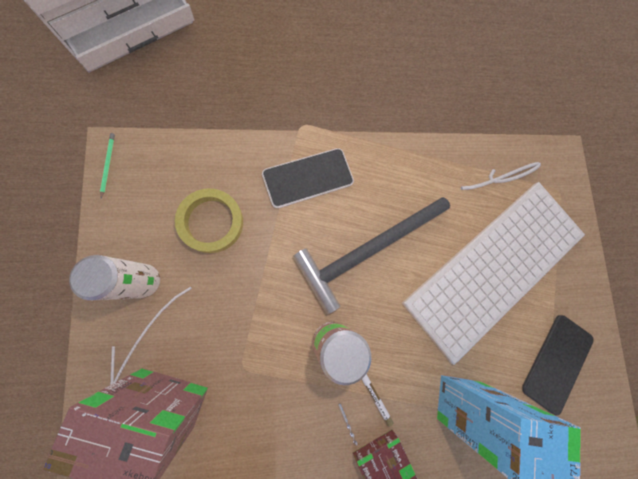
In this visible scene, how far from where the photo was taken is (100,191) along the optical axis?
19.53 inches

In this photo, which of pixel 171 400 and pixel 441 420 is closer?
pixel 171 400

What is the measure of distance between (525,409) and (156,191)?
2.038 ft

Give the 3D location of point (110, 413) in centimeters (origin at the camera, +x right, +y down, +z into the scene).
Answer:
(-21.9, 18.2, 32.0)

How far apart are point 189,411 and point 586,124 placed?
2145mm

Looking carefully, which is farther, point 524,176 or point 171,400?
point 524,176

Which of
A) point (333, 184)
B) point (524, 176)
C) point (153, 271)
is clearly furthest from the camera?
point (524, 176)

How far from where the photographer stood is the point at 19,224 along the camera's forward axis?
1.213 m

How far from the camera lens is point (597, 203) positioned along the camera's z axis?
1524mm

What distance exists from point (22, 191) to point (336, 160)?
1416 mm

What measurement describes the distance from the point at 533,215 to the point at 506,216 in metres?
0.054

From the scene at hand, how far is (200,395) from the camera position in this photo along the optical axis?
0.432 meters

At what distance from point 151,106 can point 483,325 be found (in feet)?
4.965

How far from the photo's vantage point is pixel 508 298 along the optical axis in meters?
0.529

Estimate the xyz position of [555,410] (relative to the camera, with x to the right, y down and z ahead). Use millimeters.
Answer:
(400, 290, 515)

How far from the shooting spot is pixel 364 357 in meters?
0.384

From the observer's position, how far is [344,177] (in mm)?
543

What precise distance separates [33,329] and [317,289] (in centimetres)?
130.0

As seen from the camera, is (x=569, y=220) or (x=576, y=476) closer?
(x=576, y=476)

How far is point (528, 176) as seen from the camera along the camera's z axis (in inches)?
23.46

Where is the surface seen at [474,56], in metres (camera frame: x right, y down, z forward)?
(0.811, -0.957, 1.590)

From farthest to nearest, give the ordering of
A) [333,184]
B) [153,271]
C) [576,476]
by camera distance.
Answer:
1. [333,184]
2. [153,271]
3. [576,476]

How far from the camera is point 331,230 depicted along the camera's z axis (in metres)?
0.532
